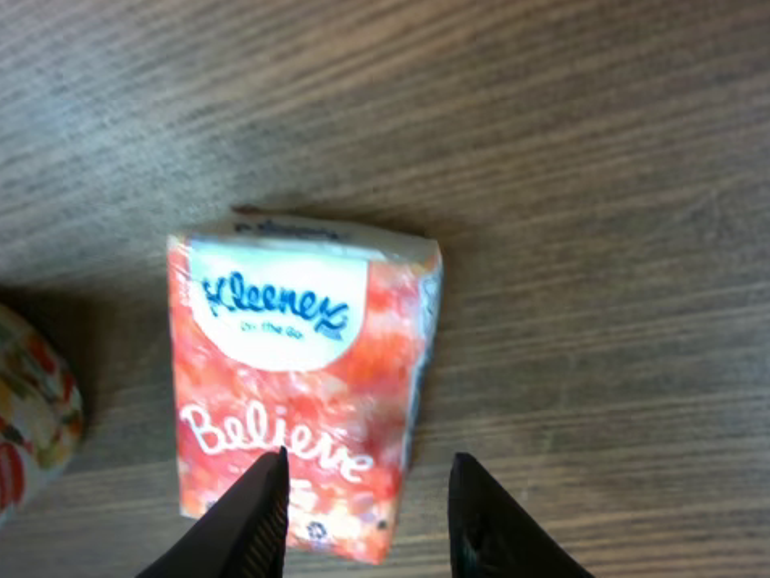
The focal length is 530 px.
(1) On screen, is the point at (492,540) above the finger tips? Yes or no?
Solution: no
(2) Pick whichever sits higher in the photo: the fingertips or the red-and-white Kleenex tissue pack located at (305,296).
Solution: the red-and-white Kleenex tissue pack located at (305,296)
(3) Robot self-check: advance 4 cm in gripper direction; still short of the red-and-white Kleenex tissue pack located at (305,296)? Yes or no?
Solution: no
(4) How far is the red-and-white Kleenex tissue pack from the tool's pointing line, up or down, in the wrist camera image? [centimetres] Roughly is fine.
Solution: up 3 cm
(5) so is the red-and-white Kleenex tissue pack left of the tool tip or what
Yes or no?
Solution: yes
